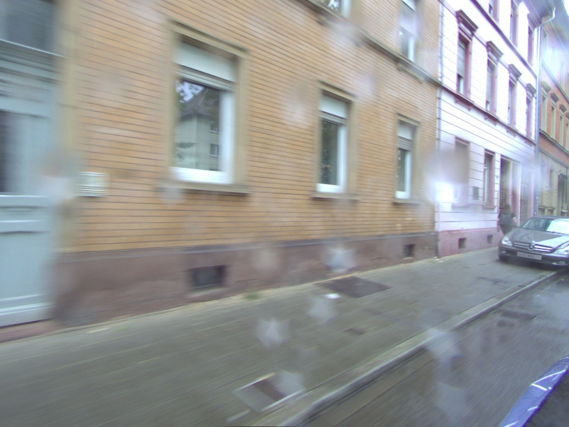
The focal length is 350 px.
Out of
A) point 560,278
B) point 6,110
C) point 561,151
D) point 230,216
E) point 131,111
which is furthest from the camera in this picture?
point 561,151

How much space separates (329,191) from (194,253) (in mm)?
3321

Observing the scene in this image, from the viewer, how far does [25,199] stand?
3.44 meters

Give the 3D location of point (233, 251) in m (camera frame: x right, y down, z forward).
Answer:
(-0.73, 0.53, 5.02)

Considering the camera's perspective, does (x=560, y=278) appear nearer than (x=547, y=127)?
Yes

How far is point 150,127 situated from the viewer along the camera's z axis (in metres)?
4.17

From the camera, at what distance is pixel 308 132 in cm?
620

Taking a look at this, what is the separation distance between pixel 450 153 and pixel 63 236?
10344 millimetres

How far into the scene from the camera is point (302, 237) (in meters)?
6.16

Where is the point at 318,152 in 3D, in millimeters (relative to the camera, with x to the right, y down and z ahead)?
(612, -1072, 6449)

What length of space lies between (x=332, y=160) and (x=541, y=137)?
1630 cm

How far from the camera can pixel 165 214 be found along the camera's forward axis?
14.3ft

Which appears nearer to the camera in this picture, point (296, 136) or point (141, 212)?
point (141, 212)

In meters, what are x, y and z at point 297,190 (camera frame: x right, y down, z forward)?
(0.22, -0.38, 6.04)

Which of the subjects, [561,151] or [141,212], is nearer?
[141,212]

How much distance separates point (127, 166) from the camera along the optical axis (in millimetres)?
3997

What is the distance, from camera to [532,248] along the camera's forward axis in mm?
9912

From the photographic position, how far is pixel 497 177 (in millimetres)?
13938

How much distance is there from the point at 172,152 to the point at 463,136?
32.9ft

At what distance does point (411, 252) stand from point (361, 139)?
11.2 feet

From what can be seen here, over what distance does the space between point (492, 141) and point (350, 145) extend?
29.5 ft

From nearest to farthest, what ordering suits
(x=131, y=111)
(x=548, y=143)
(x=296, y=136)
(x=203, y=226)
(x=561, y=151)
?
(x=131, y=111), (x=203, y=226), (x=296, y=136), (x=548, y=143), (x=561, y=151)

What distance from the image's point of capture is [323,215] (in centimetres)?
654
